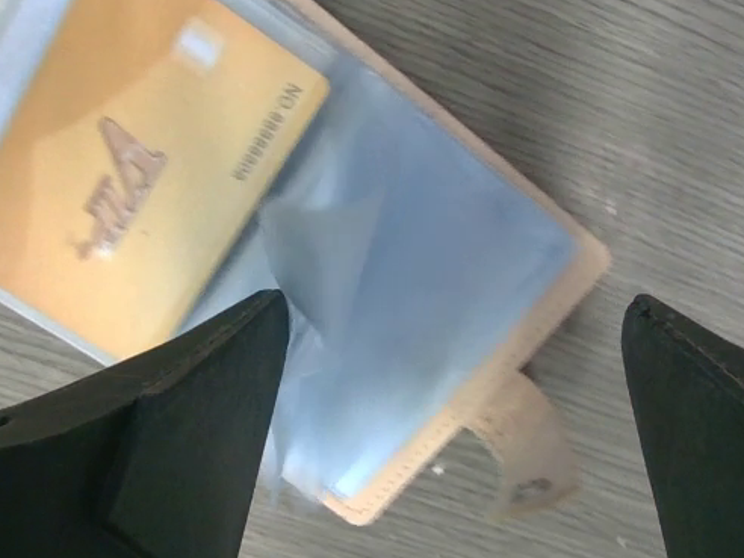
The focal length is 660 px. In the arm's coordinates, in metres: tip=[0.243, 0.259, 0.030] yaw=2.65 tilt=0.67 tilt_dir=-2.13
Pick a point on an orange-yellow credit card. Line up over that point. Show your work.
Orange-yellow credit card: at (171, 102)
Going straight down, the gripper lands at: (448, 289)
Error right in the picture ≈ -0.060 m
Error up in the picture ≈ 0.046 m
Picture right, in the arm's axes = (cos(yaw), sin(yaw)) = (cos(2.65), sin(2.65)) = (-0.882, 0.472)
Picture up, in the arm's axes = (-sin(yaw), cos(yaw)) = (-0.472, -0.882)
Move = error right * picture right + error up * picture up = -0.060 * (-0.882, 0.472) + 0.046 * (-0.472, -0.882) = (0.031, -0.069) m
Goal = tip + move = (0.243, 0.259) + (0.031, -0.069) = (0.274, 0.190) m
Length of the move = sqrt(0.031^2 + (-0.069)^2) = 0.076 m
Already lined up (within 0.02 m)? 0.076 >= 0.02, so no
